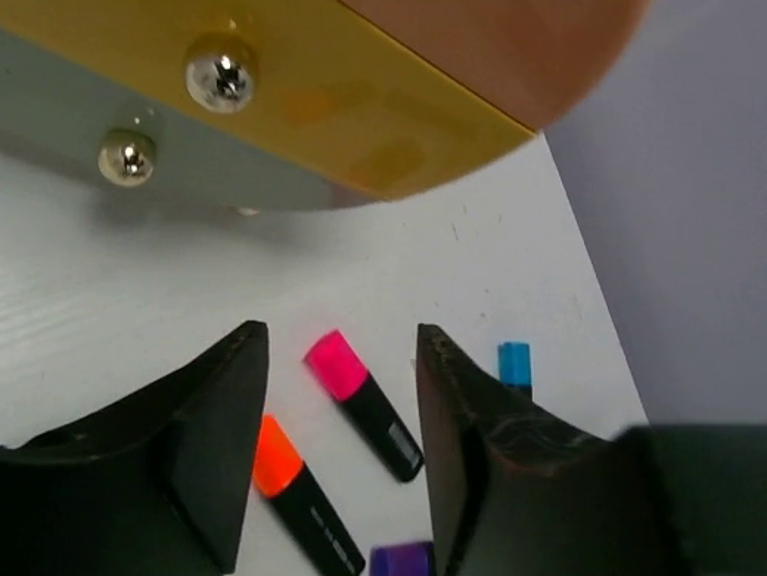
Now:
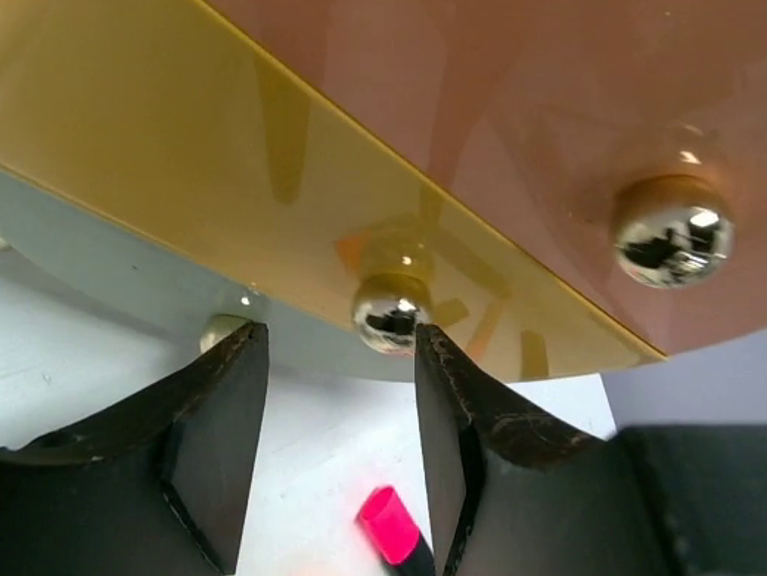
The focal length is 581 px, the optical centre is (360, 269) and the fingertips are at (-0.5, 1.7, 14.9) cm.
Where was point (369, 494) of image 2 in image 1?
[316, 338]
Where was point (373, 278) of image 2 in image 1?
[195, 42]
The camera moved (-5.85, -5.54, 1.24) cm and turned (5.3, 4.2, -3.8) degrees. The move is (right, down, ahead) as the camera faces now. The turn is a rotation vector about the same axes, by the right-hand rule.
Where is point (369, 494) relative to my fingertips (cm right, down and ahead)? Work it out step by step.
Match in image 1: (316, 338)
Lens distortion: small
Without the rotation = (316, 338) rotated by (-5.3, -4.2, 3.8) degrees = (265, 389)
Disparity in y = 389 − 494 = -105 px
Pixels from centre = 389 − 269 = 120 px
Depth = (focal length × move down − pixels from centre × move ahead) ÷ disparity = (581 × (-5.54) − 120 × 1.24) ÷ (-105) = (-3218.74 − 148.8) ÷ (-105) = -3367.54 ÷ (-105) = 32.1 cm
Right of the camera = (x − centre x) × depth ÷ focal length = (369 − 360) × 32.1 ÷ 581 = 0.5 cm
Down from the camera = (y − centre y) × depth ÷ focal length = (494 − 269) × 32.1 ÷ 581 = 12.4 cm
From the fingertips = (right, down, depth) − fingertips = (0.5, 12.4, 32.1) − (-0.5, 1.7, 14.9) = (1.0, 10.7, 17.2) cm
Would the fingertips close on that exact spot? no
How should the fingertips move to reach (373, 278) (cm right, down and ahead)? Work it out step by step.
Match in image 1: (195, 42)
Lens distortion: small
Without the rotation = (195, 42) rotated by (-5.3, -4.2, 3.8) degrees = (168, 86)
Disparity in x = 168 − 373 = -205 px
Pixels from centre = 168 − 360 = -192 px
Depth = (focal length × move right − pixels from centre × move ahead) ÷ disparity = (581 × (-5.85) − (-192) × 1.24) ÷ (-205) = (-3398.85 − (-238.08)) ÷ (-205) = -3160.77 ÷ (-205) = 15.4 cm
Right of the camera = (x − centre x) × depth ÷ focal length = (373 − 360) × 15.4 ÷ 581 = 0.3 cm
Down from the camera = (y − centre y) × depth ÷ focal length = (278 − 269) × 15.4 ÷ 581 = 0.2 cm
From the fingertips = (right, down, depth) − fingertips = (0.3, 0.2, 15.4) − (-0.5, 1.7, 14.9) = (0.8, -1.5, 0.5) cm
Would the fingertips close on that exact spot? maybe
